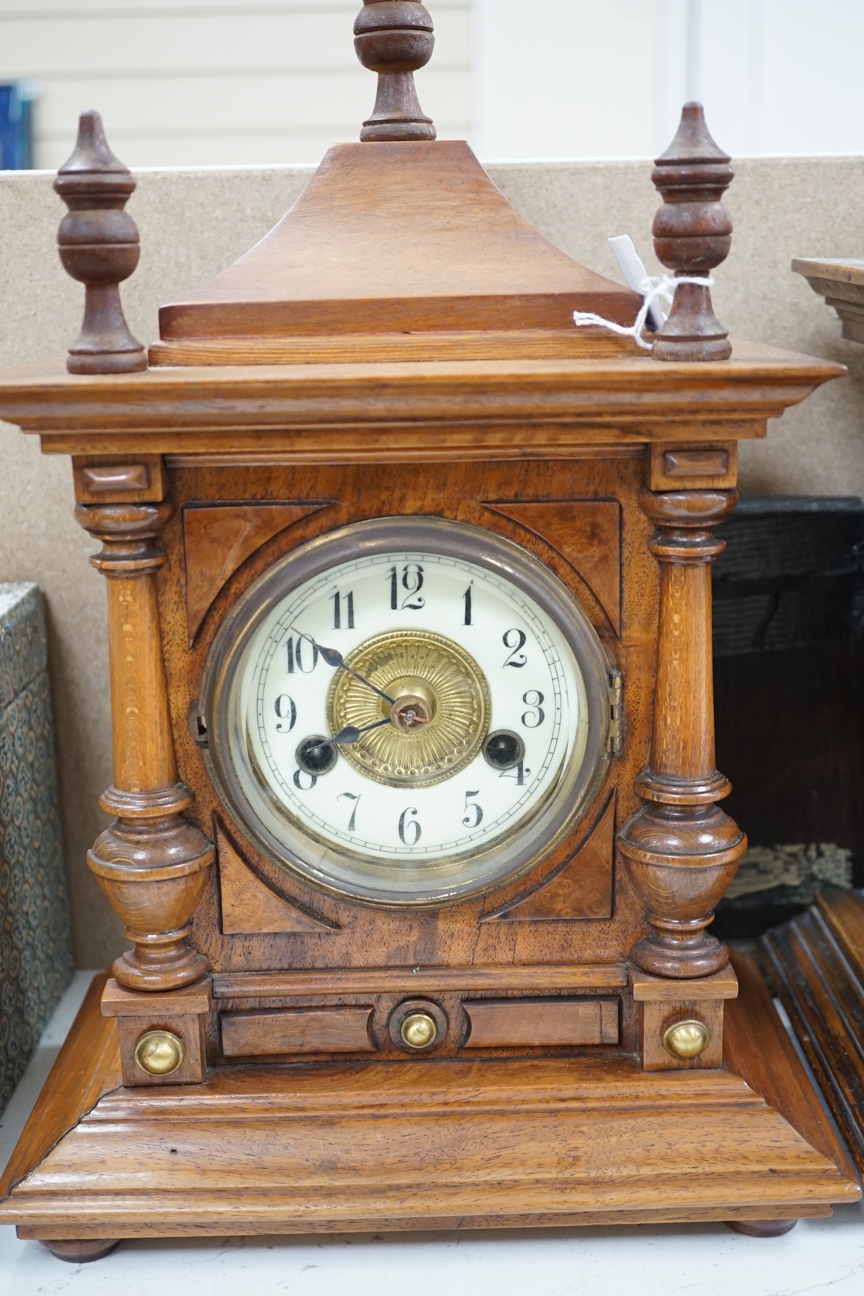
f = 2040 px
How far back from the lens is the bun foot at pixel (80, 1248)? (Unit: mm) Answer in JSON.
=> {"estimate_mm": 655}
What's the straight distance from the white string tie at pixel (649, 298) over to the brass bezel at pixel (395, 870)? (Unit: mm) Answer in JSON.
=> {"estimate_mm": 202}
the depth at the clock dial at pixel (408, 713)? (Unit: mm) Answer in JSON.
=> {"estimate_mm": 653}
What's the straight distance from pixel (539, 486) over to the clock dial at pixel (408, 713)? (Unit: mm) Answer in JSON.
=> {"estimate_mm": 84}
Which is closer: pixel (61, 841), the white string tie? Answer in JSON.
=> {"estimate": "white string tie"}
